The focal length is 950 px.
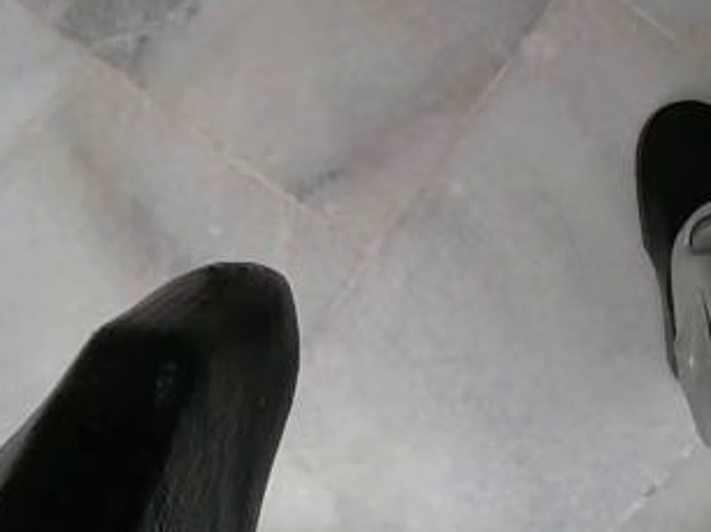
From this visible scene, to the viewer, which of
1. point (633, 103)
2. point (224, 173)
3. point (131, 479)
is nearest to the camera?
point (131, 479)

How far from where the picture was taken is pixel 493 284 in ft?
2.13

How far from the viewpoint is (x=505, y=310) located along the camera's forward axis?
649mm

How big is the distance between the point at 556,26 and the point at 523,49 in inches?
1.06

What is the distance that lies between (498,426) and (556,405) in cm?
4.4

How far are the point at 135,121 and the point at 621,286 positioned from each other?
0.37 m

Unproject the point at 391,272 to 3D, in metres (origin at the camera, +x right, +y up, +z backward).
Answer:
(0.027, -0.005, -0.666)

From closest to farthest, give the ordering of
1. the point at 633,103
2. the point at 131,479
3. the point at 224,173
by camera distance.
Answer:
the point at 131,479 → the point at 633,103 → the point at 224,173

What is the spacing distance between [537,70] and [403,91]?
95 millimetres

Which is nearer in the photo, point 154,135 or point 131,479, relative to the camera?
point 131,479

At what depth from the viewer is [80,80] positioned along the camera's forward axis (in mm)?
710

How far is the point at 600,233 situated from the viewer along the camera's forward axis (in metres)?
0.63

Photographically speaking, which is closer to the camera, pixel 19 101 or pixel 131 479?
pixel 131 479

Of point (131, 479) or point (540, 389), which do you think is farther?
point (540, 389)

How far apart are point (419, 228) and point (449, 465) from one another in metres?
0.17

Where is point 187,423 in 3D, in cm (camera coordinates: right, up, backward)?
(-1.2, -1.1, -7.1)

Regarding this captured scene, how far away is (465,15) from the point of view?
2.080 ft

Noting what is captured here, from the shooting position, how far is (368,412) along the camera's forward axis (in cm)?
68.1

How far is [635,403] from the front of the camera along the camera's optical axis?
0.63 m

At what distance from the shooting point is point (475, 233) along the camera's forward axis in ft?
2.13

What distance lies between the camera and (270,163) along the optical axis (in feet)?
2.23

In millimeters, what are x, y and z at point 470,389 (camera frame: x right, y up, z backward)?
(82, -87, -661)

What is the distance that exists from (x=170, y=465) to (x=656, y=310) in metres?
0.60
